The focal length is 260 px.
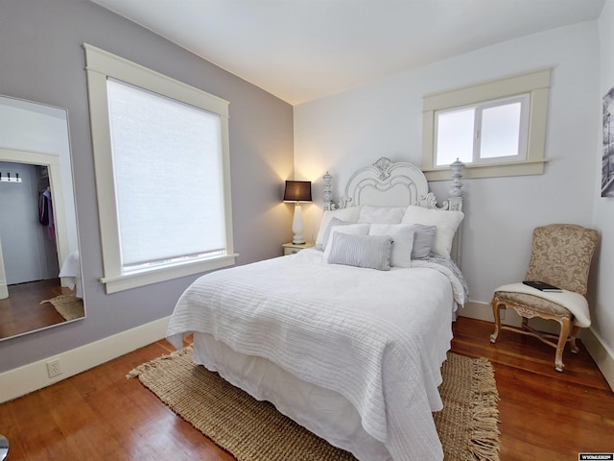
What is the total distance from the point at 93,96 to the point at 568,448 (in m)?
3.48

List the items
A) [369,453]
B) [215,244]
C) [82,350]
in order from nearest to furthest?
1. [369,453]
2. [82,350]
3. [215,244]

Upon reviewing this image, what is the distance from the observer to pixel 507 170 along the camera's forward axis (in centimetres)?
241

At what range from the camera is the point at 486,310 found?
259cm

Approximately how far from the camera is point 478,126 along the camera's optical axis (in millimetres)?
2557

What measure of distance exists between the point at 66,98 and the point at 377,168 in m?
2.78

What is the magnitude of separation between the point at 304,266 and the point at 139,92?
1.98 metres

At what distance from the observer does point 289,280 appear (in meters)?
1.67

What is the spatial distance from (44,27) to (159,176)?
111 cm

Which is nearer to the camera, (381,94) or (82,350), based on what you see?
(82,350)

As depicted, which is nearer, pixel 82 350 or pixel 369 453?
pixel 369 453

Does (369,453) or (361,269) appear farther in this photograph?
(361,269)

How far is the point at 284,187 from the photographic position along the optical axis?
12.0 feet

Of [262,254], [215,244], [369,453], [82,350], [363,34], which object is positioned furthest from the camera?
[262,254]

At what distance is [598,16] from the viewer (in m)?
2.00

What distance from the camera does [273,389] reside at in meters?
1.45

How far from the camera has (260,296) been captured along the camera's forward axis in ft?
4.75

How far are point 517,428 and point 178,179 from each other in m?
2.97

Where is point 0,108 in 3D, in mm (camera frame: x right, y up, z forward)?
(-1799, 718, 1518)

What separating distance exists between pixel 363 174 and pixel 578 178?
1884 millimetres

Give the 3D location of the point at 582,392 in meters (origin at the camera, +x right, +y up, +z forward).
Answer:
(1.69, -0.99, 1.58)

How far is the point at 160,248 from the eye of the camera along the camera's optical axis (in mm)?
2342

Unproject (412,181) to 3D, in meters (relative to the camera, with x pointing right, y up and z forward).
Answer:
(1.14, 0.52, 2.80)
